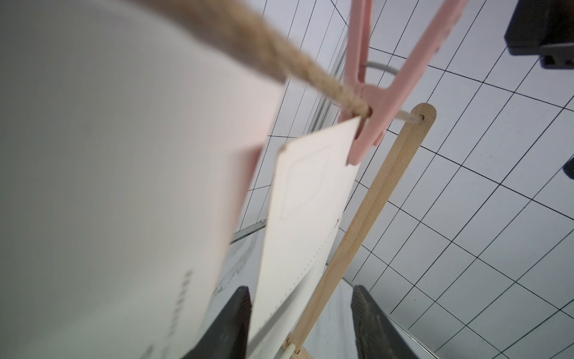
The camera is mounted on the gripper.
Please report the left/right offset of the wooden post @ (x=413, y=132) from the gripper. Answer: 5.3 in to the right
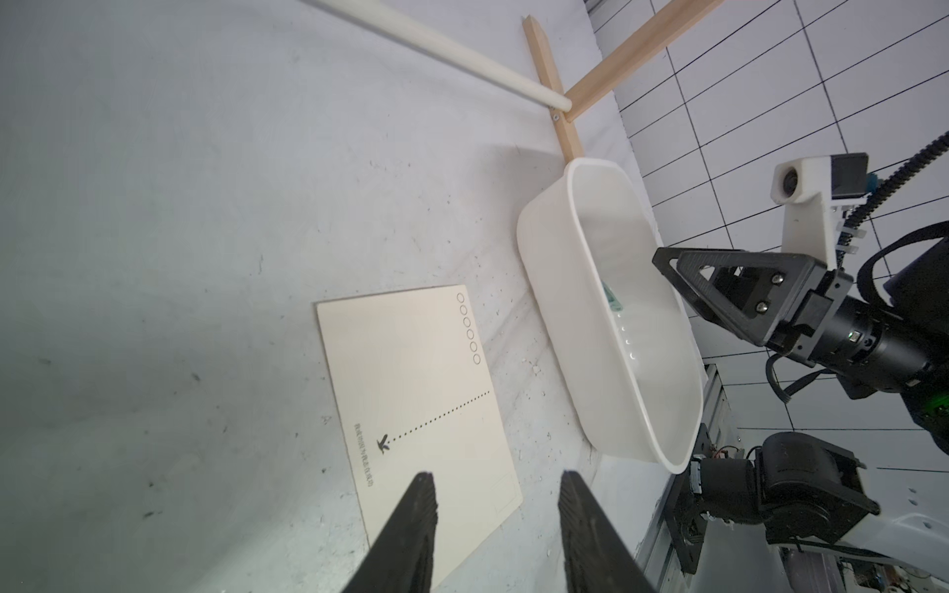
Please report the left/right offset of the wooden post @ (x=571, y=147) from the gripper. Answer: 3.8 in to the right
